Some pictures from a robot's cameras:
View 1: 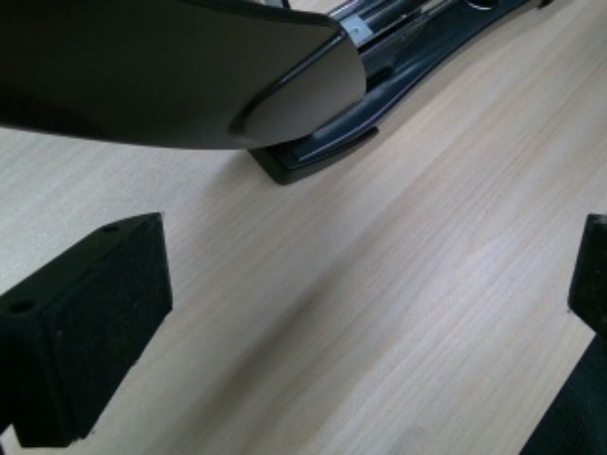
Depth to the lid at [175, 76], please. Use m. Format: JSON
{"result_m": 0.072}
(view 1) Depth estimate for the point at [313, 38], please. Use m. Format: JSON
{"result_m": 0.087}
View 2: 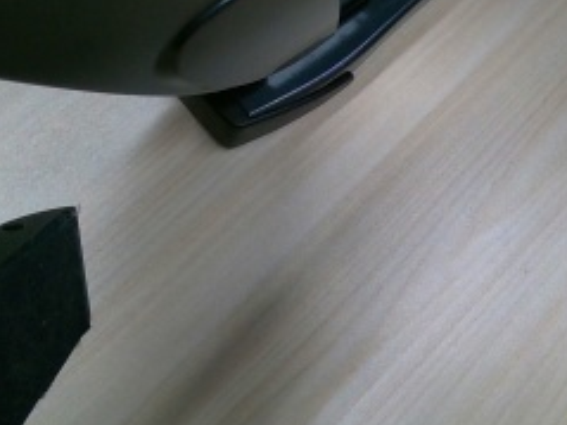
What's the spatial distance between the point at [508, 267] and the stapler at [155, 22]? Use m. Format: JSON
{"result_m": 0.142}
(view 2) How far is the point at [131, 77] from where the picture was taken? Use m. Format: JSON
{"result_m": 0.088}
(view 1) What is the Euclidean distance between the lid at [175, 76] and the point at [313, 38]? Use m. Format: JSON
{"result_m": 0.031}
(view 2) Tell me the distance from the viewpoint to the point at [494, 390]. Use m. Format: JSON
{"result_m": 0.161}
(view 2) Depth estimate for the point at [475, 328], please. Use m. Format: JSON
{"result_m": 0.165}
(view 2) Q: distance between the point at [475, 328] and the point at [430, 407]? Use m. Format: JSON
{"result_m": 0.029}
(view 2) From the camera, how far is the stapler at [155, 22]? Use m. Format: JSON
{"result_m": 0.079}
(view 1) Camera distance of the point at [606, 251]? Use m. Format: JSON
{"result_m": 0.076}
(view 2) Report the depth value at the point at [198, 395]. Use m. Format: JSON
{"result_m": 0.146}
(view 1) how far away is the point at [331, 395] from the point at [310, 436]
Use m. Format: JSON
{"result_m": 0.016}
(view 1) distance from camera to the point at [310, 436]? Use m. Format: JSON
{"result_m": 0.149}
